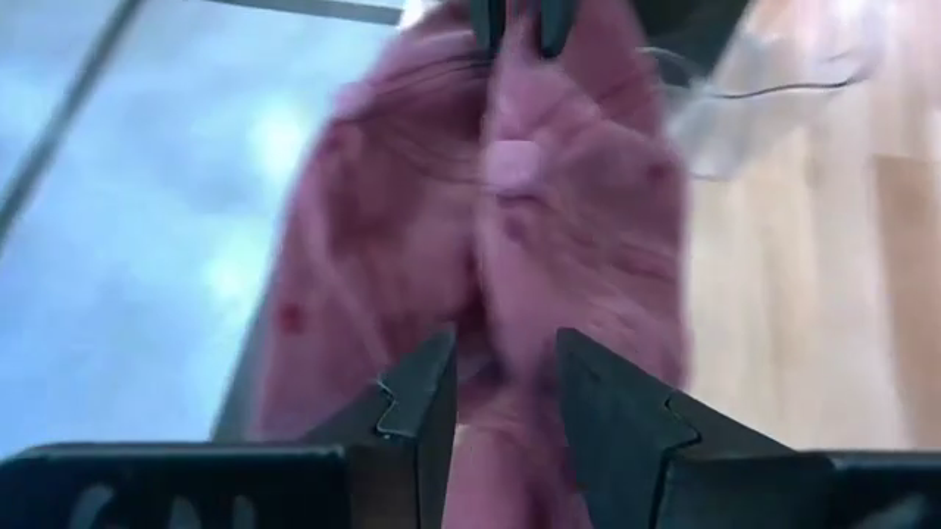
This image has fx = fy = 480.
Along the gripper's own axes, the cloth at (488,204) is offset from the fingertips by six millimetres to the left, twenty-four millimetres up and forty-seven millimetres forward.
